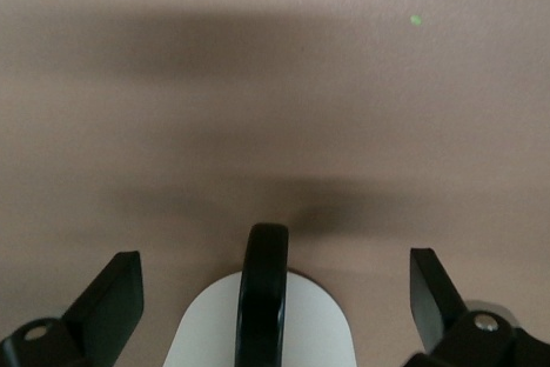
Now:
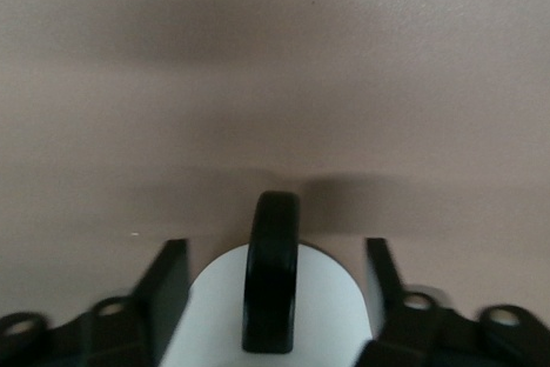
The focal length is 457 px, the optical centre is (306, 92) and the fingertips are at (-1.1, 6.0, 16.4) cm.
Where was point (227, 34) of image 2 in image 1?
[217, 52]
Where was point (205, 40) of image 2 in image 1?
[195, 57]
